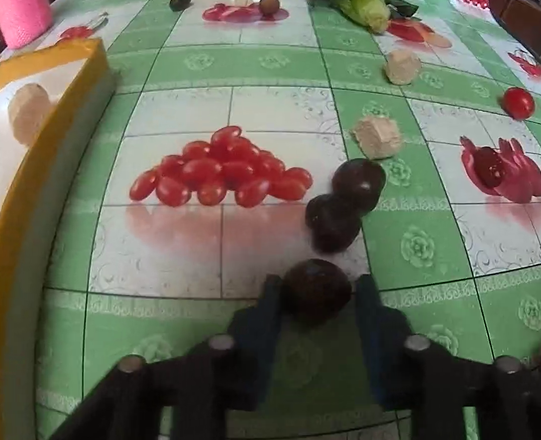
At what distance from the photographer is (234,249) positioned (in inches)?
5.49

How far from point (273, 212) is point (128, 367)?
98mm

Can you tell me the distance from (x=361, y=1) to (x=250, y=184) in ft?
0.742

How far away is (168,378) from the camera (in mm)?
75

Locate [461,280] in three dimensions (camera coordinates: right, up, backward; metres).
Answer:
(0.096, -0.032, -0.133)

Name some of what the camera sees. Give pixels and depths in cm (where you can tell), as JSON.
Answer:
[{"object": "red bumpy fruit", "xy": [488, 166], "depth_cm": 15.9}, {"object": "red tomato", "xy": [519, 103], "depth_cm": 18.9}, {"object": "yellow-rimmed tray", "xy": [6, 239]}, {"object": "dark purple round fruit", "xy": [317, 302], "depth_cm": 11.1}]

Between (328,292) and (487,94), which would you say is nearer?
(328,292)

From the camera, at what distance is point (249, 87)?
19.5 centimetres

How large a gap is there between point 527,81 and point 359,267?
34.7 centimetres

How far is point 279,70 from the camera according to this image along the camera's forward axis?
0.680 ft

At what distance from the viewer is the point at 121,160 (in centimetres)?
16.2

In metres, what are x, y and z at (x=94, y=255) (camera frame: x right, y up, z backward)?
(-0.088, -0.018, -0.135)

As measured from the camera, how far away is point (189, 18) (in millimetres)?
253

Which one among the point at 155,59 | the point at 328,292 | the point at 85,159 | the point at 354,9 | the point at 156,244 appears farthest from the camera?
the point at 354,9

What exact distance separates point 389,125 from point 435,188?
0.153 ft

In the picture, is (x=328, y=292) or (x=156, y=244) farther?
(x=156, y=244)

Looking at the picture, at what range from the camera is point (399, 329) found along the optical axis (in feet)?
0.276

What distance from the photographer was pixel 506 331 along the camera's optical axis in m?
0.117
